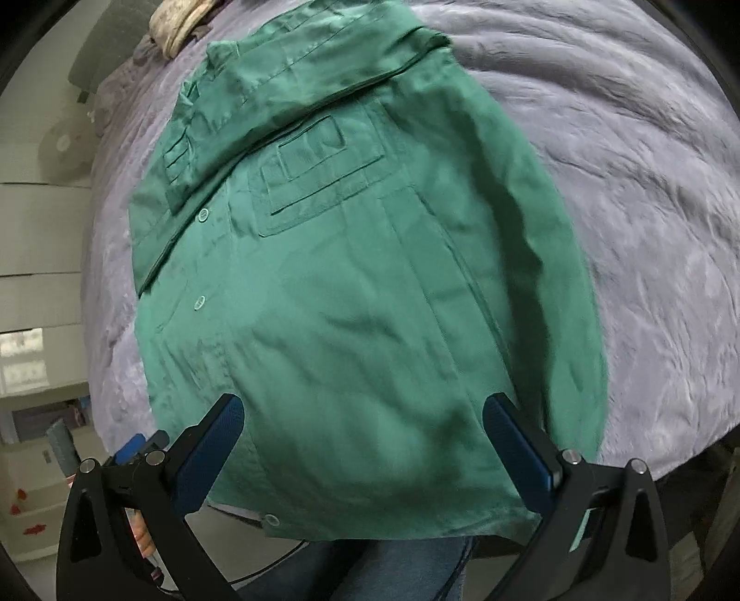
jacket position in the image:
(351, 301)
